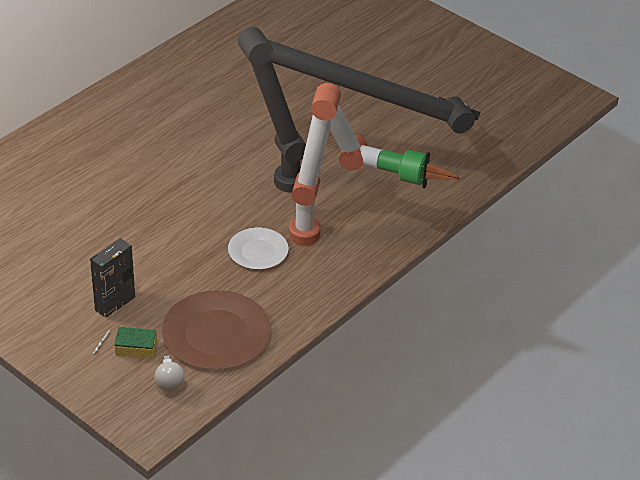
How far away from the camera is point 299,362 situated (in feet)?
14.544

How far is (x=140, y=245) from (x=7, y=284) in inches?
13.18

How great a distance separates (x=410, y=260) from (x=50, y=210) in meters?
0.904

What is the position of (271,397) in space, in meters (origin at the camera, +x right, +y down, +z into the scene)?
(-0.133, 0.433, 4.335)

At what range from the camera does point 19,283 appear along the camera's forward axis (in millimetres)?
3733

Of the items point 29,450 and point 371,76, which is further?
point 29,450

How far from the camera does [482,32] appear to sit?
178.50 inches

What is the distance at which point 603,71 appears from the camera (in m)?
5.473

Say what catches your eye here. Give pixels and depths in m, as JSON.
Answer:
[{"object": "ball", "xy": [169, 376], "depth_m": 3.455}, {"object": "sponge", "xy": [135, 342], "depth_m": 3.553}]

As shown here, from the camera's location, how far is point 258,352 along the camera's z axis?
11.724 ft

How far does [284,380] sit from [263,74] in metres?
1.023

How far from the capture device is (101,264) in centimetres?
354.6

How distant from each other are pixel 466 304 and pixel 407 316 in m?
0.184

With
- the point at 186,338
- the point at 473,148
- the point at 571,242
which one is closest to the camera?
the point at 186,338

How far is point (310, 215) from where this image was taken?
3813 mm

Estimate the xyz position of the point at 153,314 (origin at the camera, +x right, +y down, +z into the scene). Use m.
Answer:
(-0.388, 0.174, 3.672)

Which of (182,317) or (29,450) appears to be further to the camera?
(29,450)

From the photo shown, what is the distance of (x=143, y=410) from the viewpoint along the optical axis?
11.346ft
